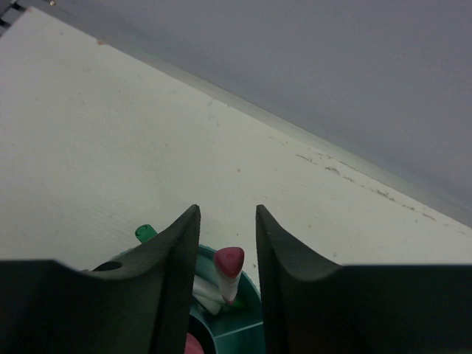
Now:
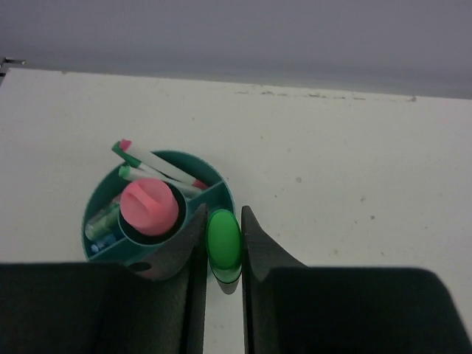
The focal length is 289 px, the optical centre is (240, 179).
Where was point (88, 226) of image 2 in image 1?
hidden
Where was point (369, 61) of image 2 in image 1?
[459, 181]
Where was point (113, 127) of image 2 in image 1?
[137, 144]
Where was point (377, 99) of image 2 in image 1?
[446, 225]
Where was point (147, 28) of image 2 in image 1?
[228, 40]
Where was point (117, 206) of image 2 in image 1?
hidden
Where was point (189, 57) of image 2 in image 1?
[260, 88]
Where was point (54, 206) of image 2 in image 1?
[27, 227]
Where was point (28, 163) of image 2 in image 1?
[12, 151]
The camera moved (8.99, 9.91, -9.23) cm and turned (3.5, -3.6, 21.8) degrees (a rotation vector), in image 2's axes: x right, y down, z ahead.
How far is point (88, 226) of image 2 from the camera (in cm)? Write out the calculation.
In image 1: hidden, so can't triangulate
Depth ≈ 26.8 cm
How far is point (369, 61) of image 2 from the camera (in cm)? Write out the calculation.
In image 1: (459, 181)
Lens distortion: small
With the camera's turn undone = (459, 181) rotated by (-3.5, 3.6, -21.8) degrees = (475, 110)
Disparity in x = 475 − 369 = 106 px
Pixels from centre = 475 − 240 = 235 px
Depth = (focal length × move right − pixels from centre × move ahead) ÷ disparity = (289 × 8.99 − 235 × (-9.23)) ÷ 106 = (2598.11 − (-2169.05)) ÷ 106 = 4767.16 ÷ 106 = 45.0 cm
